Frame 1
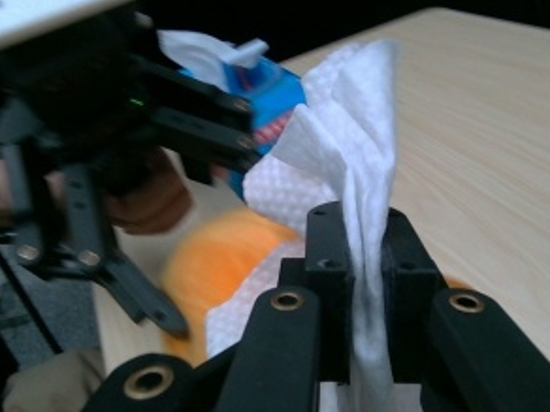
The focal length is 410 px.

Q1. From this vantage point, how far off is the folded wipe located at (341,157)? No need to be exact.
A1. 10 centimeters

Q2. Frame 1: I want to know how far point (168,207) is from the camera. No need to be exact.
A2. 24 centimeters

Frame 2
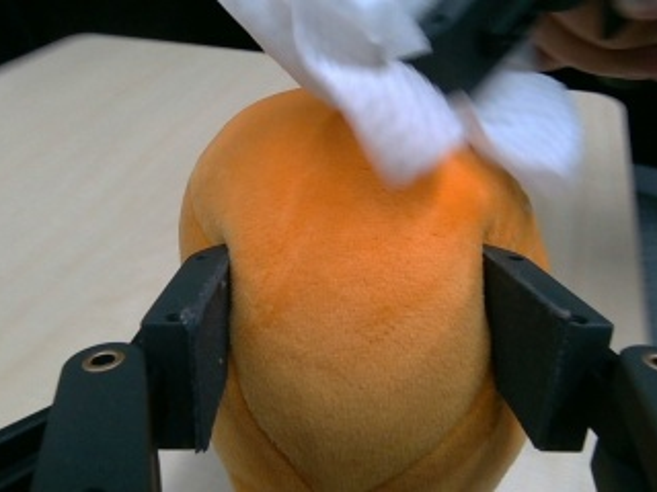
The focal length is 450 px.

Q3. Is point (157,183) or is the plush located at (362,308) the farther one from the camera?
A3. Point (157,183)

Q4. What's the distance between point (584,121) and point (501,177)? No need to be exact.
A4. 30 centimeters

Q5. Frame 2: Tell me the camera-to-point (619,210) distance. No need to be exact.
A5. 27 centimeters

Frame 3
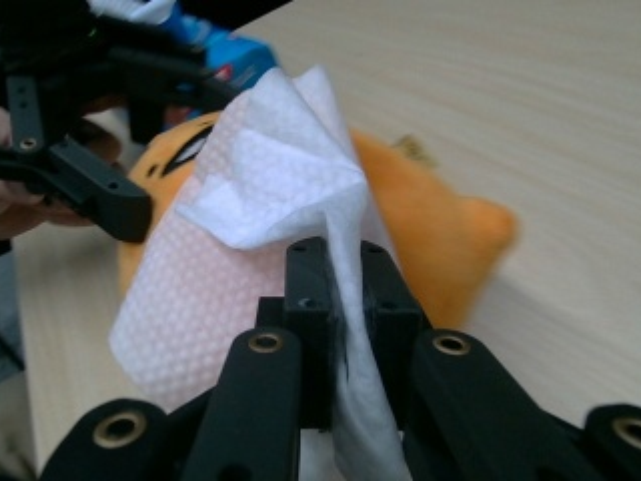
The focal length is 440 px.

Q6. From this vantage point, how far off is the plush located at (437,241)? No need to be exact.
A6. 13 centimeters

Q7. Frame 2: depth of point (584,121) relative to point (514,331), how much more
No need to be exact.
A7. 26 centimeters

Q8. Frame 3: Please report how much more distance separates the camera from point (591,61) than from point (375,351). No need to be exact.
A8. 24 centimeters

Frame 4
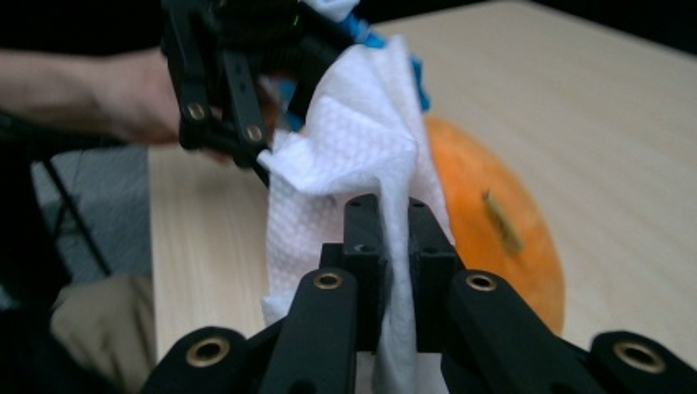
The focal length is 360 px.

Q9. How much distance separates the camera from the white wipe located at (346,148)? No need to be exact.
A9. 11 centimeters

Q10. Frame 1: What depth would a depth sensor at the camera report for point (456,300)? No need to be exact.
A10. 7 centimeters

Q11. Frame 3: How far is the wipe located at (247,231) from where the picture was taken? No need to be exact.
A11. 10 centimeters

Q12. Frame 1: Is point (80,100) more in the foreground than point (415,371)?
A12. No

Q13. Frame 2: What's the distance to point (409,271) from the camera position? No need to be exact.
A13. 8 centimeters

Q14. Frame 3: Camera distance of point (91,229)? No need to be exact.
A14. 32 centimeters

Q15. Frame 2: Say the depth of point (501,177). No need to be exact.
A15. 10 centimeters

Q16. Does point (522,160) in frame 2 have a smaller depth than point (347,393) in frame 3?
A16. No

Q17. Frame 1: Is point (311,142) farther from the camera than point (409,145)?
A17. No

